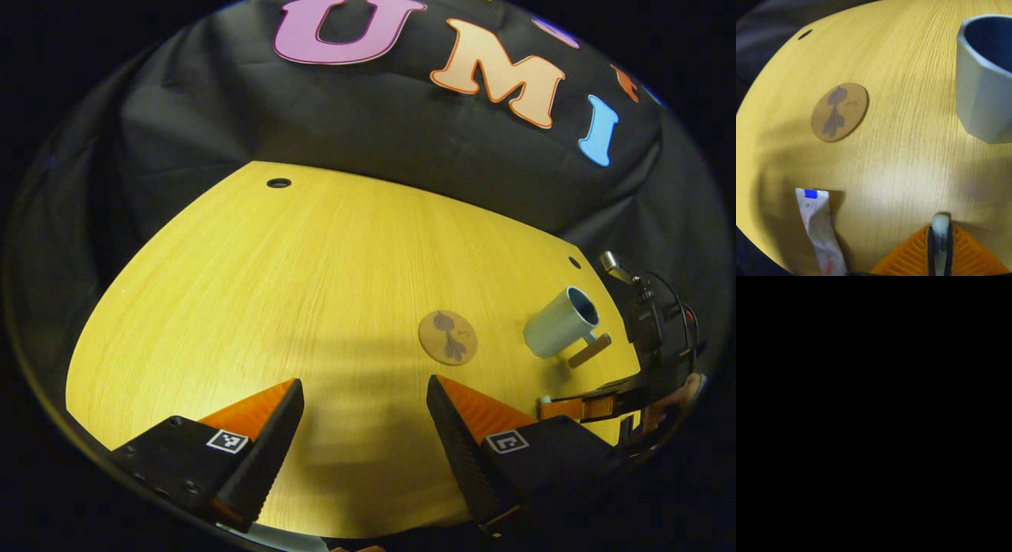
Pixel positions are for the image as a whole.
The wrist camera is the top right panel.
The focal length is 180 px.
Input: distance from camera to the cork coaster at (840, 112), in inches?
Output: about 8.7 in
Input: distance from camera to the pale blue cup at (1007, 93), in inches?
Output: about 2.5 in
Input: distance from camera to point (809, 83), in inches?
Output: about 11.0 in
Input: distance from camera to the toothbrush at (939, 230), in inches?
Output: about 4.6 in
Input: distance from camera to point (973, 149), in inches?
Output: about 5.6 in
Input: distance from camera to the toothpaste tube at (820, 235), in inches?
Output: about 5.9 in
